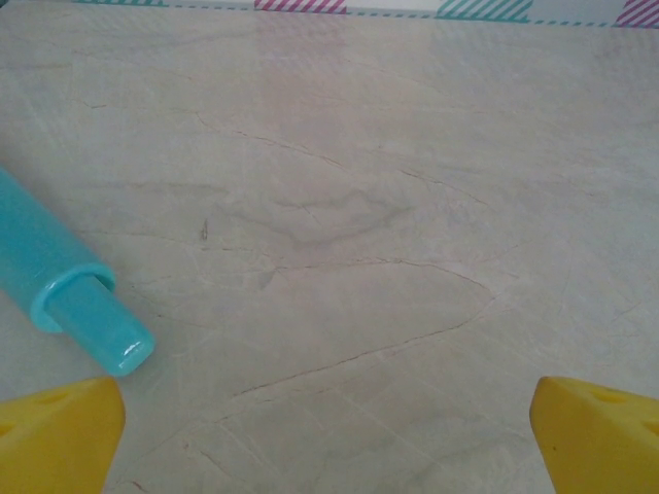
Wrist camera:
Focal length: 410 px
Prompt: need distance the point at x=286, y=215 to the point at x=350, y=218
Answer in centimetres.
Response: 3.3 cm

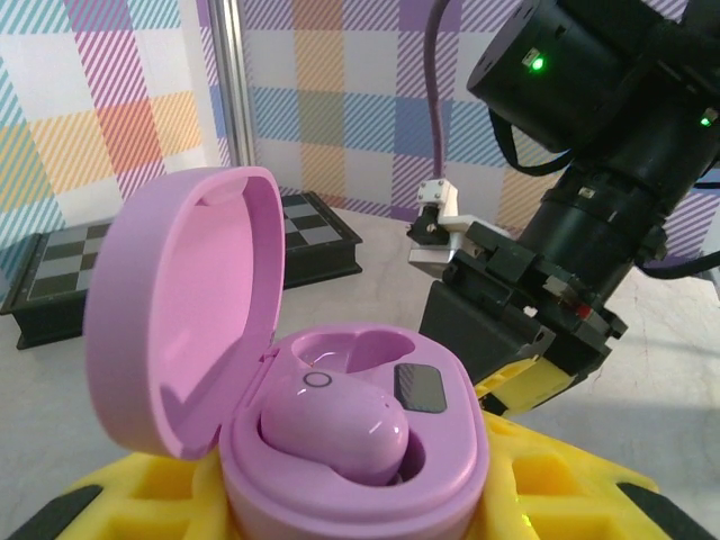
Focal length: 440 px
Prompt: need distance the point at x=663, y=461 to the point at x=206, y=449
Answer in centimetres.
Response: 35.6 cm

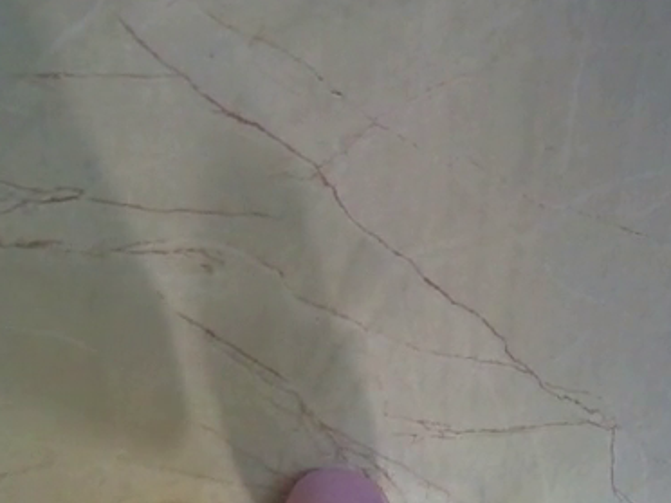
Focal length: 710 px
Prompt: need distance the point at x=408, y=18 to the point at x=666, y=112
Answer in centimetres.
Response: 4.8 cm

